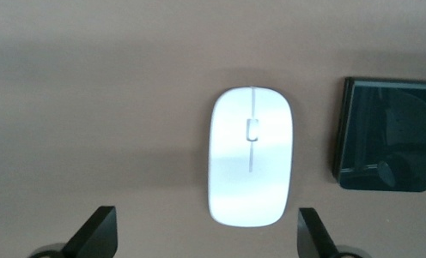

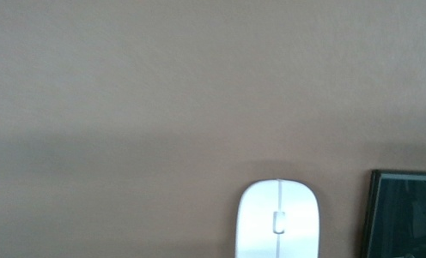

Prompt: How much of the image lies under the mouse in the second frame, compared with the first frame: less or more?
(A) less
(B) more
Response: (A)

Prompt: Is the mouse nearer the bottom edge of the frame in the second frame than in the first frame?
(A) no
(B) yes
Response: (B)

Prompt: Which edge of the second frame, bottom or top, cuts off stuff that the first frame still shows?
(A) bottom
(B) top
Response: (A)

